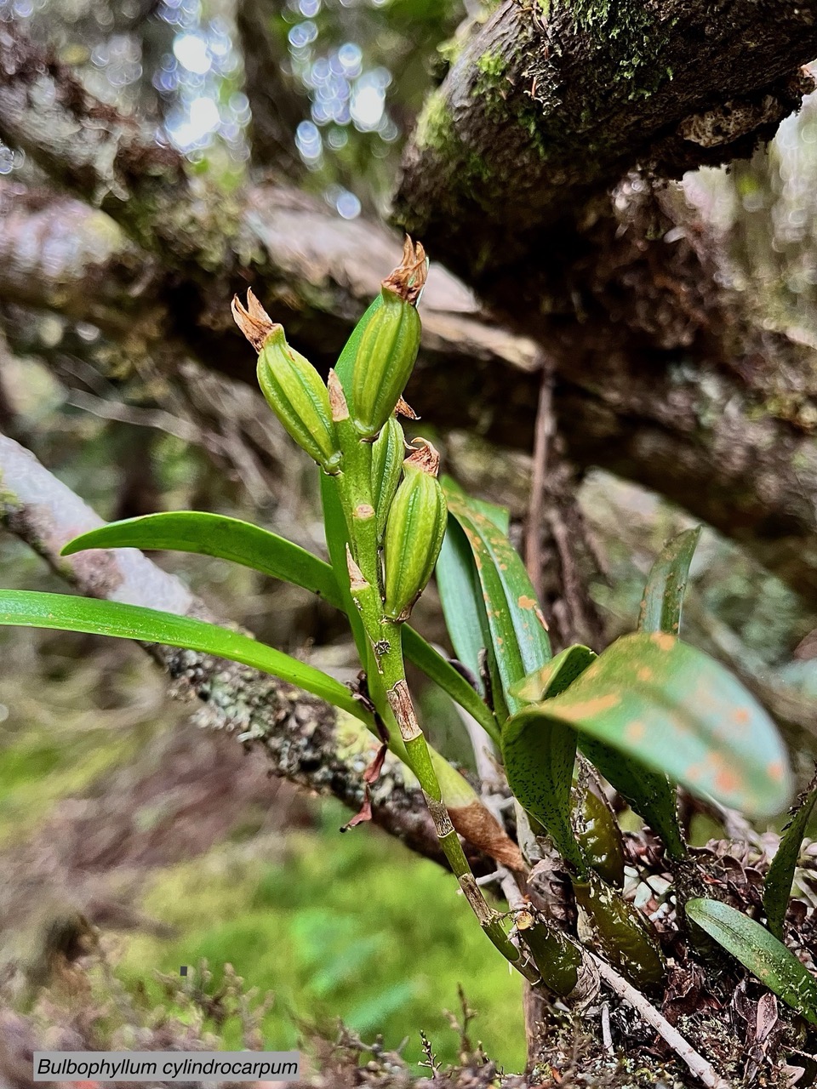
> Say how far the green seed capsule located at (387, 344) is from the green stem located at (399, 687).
Looks like 0.047 m.
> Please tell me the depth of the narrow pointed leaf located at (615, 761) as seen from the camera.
About 0.128 m from the camera.
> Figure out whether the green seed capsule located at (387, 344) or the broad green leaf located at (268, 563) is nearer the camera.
The closer one is the green seed capsule.
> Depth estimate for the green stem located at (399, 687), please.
Approximately 0.113 m.
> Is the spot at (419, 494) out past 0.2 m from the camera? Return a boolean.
False
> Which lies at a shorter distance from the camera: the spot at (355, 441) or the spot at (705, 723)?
It's the spot at (705, 723).
